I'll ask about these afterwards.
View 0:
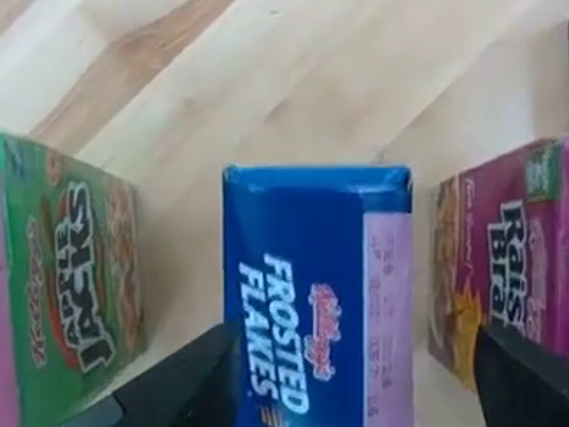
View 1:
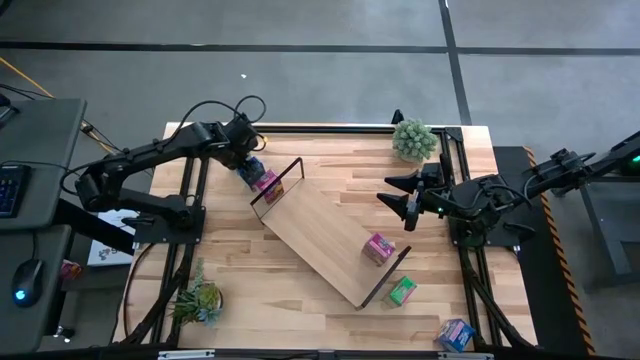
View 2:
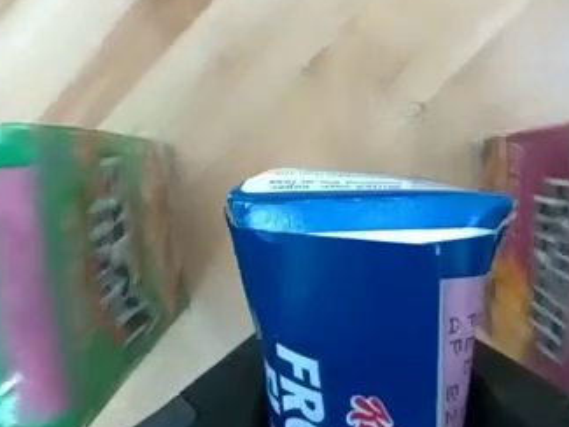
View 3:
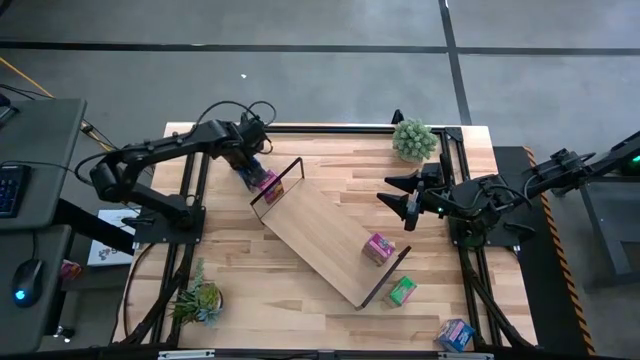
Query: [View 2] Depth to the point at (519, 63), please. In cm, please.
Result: 22.6 cm
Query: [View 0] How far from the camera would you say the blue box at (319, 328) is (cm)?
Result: 11.3 cm
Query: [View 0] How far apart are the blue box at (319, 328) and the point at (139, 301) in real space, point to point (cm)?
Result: 13.8 cm
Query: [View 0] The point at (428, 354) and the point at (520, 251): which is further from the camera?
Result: the point at (428, 354)
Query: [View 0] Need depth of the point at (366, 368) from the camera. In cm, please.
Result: 11.3 cm
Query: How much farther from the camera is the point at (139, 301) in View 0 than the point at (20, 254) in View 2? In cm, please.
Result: 11.4 cm
